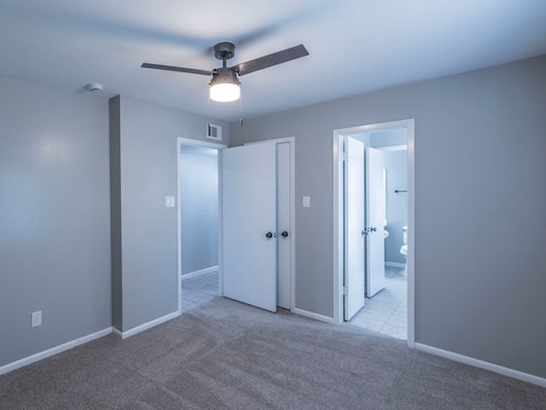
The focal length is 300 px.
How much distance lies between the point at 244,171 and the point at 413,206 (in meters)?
2.02

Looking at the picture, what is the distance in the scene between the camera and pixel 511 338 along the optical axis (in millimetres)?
2374

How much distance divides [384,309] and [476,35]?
2.98 metres

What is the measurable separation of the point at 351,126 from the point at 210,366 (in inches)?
103

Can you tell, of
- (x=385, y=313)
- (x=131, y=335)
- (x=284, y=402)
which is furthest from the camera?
(x=385, y=313)

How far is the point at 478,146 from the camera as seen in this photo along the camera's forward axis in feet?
8.00

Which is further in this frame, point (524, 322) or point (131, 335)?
point (131, 335)

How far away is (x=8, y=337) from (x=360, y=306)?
3457 millimetres

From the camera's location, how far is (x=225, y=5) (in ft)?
5.00

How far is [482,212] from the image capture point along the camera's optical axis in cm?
244

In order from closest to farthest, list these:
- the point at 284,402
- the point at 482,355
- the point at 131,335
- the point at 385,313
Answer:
the point at 284,402
the point at 482,355
the point at 131,335
the point at 385,313

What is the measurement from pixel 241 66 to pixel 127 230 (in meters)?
2.07

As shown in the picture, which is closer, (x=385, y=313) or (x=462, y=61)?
(x=462, y=61)

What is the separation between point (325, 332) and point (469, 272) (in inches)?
56.5

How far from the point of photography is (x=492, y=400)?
83.5 inches

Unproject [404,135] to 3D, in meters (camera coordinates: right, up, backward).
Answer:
(2.03, 1.09, -4.63)

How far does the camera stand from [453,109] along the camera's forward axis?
8.33 feet

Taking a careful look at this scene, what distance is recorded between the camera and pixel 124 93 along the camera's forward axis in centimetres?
285

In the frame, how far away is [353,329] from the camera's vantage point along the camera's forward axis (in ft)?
10.4

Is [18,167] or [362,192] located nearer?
[18,167]

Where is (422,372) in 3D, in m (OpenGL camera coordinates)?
(1.18, -1.32, -2.43)

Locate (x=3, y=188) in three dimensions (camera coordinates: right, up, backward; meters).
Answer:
(-2.19, 0.14, -2.33)

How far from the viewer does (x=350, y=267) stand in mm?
3375
